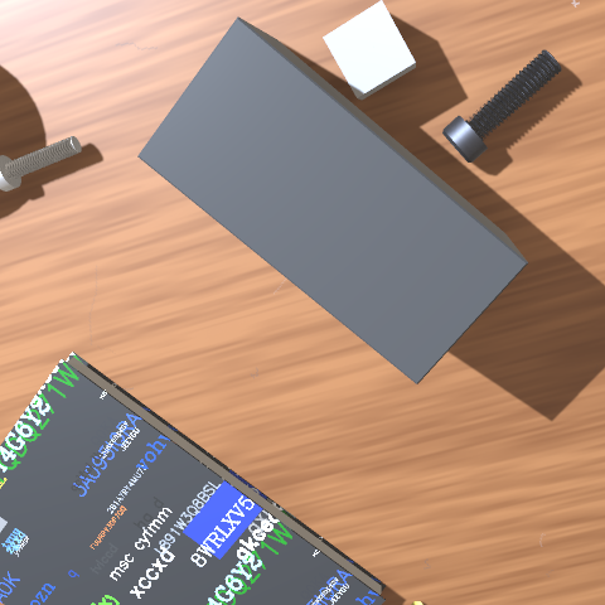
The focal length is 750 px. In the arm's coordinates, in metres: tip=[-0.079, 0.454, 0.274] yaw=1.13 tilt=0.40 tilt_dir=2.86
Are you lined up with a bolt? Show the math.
Bolt: pixel (501, 106)
Spot straight below the gripper: (374, 243)
Error right in the picture: about 0.048 m
Error up in the picture: about 0.047 m
Picture right, in the arm's axes = (cos(yaw), sin(yaw)) = (cos(1.13), sin(1.13)) = (0.427, 0.904)
Picture up, in the arm's axes = (-sin(yaw), cos(yaw)) = (-0.904, 0.427)
Move = error right * picture right + error up * picture up = 0.048 * (0.427, 0.904) + 0.047 * (-0.904, 0.427) = (-0.022, 0.063) m
Goal = tip + move = (-0.079, 0.454) + (-0.022, 0.063) = (-0.101, 0.517) m
Length of the move = sqrt((-0.022)^2 + 0.063^2) = 0.067 m
Lined up (within 0.02 m)? 0.067 >= 0.02, so no
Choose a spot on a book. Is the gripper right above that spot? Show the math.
Book: pixel (132, 516)
Spot straight below the gripper: (374, 243)
Error right in the picture: about -0.125 m
Error up in the picture: about -0.144 m
Picture right, in the arm's axes = (cos(yaw), sin(yaw)) = (cos(1.13), sin(1.13)) = (0.427, 0.904)
Picture up, in the arm's axes = (-sin(yaw), cos(yaw)) = (-0.904, 0.427)
Move = error right * picture right + error up * picture up = -0.125 * (0.427, 0.904) + (-0.144) * (-0.904, 0.427) = (0.077, -0.174) m
Goal = tip + move = (-0.079, 0.454) + (0.077, -0.174) = (-0.002, 0.280) m
Length of the move = sqrt(0.077^2 + (-0.174)^2) = 0.190 m
Lined up (within 0.02 m)? 0.190 >= 0.02, so no
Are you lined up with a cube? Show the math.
Cube: pixel (369, 51)
Spot straight below the gripper: (374, 243)
Error right in the picture: about -0.004 m
Error up in the picture: about 0.069 m
Picture right, in the arm's axes = (cos(yaw), sin(yaw)) = (cos(1.13), sin(1.13)) = (0.427, 0.904)
Picture up, in the arm's axes = (-sin(yaw), cos(yaw)) = (-0.904, 0.427)
Move = error right * picture right + error up * picture up = -0.004 * (0.427, 0.904) + 0.069 * (-0.904, 0.427) = (-0.064, 0.026) m
Goal = tip + move = (-0.079, 0.454) + (-0.064, 0.026) = (-0.143, 0.480) m
Length of the move = sqrt((-0.064)^2 + 0.026^2) = 0.069 m
Lined up (within 0.02 m)? 0.069 >= 0.02, so no
